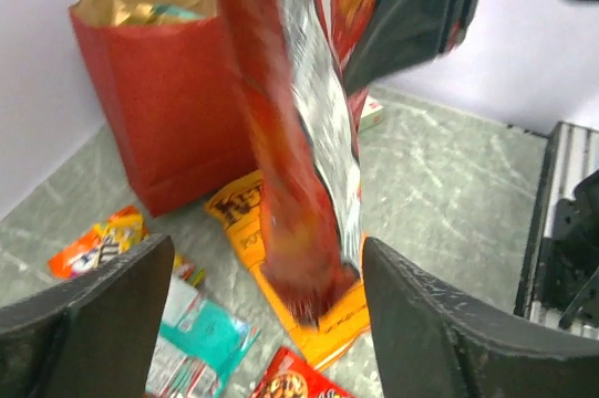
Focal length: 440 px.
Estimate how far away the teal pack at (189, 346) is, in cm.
48.4
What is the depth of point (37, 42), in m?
0.60
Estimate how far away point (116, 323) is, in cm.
9.9
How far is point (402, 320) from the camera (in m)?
0.10
